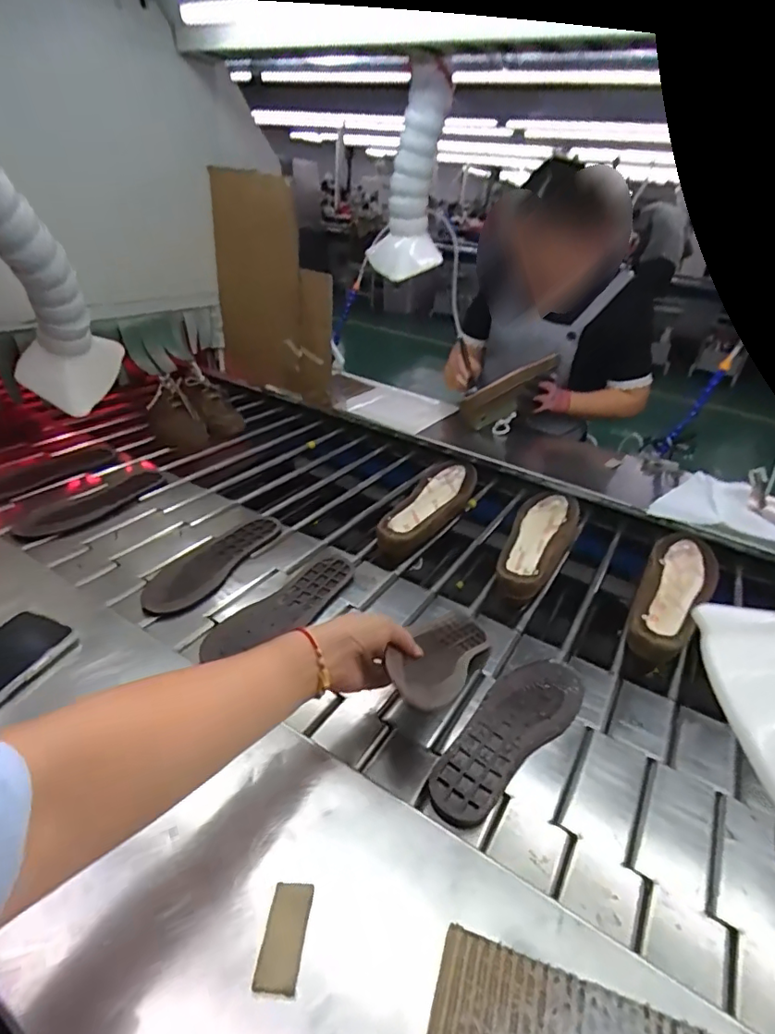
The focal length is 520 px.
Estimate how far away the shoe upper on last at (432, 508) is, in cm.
88.7
